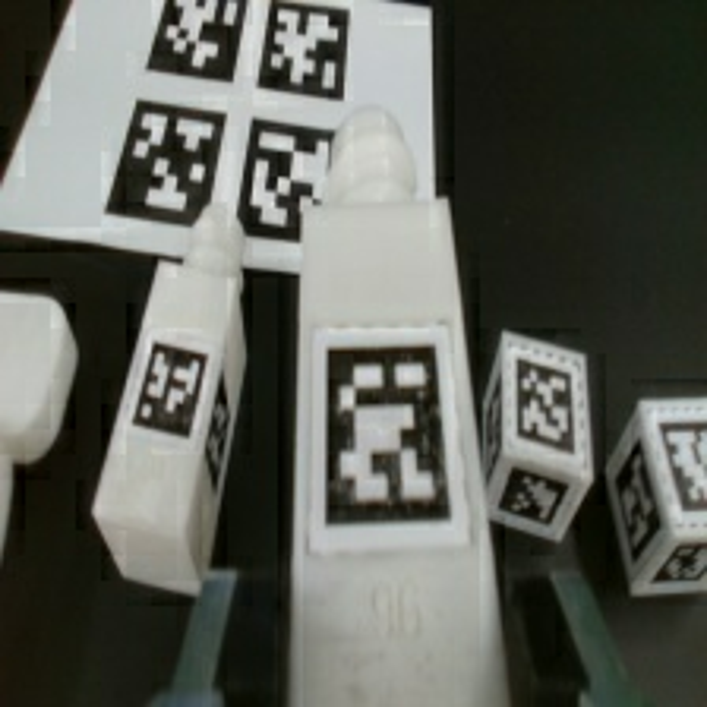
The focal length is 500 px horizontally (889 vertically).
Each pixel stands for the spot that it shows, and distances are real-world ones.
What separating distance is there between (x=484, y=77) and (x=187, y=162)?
0.553 feet

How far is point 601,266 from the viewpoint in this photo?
0.245m

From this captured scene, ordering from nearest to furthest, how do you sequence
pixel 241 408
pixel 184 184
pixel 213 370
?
pixel 213 370 < pixel 241 408 < pixel 184 184

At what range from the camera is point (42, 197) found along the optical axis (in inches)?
9.47

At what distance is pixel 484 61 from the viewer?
0.975ft

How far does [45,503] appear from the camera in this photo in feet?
0.616

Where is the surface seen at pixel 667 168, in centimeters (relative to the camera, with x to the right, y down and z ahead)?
(16.9, -5.5, 27.3)

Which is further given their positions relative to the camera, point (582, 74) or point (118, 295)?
point (582, 74)

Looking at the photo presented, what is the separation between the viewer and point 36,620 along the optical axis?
173mm

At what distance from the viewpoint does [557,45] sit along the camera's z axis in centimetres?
30.7

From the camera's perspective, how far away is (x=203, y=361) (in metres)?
0.179

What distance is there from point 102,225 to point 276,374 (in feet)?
0.317

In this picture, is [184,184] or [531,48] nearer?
[184,184]

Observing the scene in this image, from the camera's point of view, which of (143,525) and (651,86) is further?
(651,86)

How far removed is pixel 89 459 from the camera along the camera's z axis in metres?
0.195

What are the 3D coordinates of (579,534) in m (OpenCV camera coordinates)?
(0.086, 0.041, 0.196)

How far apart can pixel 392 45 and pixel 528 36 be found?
0.085 meters

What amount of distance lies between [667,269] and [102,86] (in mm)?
297

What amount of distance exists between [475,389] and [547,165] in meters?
0.098

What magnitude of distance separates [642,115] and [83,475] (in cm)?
30.3

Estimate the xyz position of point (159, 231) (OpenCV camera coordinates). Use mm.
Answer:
(-95, -31, 237)

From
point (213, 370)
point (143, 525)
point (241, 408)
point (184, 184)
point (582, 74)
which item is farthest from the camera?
point (582, 74)

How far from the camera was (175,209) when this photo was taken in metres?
0.242
